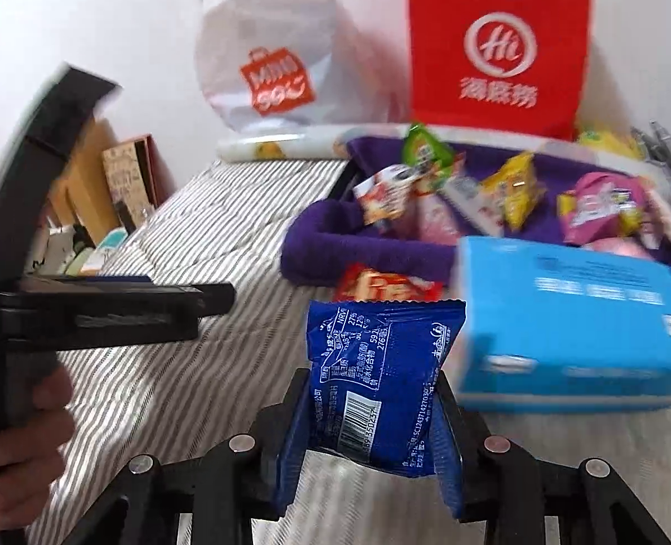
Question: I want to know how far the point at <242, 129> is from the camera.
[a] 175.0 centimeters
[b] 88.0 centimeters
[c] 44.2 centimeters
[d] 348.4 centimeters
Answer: [c]

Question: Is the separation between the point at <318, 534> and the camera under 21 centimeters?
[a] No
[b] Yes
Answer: [b]

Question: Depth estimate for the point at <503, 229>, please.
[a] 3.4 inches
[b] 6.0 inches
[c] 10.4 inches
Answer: [c]

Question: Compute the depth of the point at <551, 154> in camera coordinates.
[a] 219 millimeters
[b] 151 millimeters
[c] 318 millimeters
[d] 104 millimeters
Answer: [c]

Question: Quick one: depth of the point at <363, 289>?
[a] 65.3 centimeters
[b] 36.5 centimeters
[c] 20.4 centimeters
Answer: [c]

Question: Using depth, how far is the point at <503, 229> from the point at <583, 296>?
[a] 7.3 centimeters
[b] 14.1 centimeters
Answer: [b]

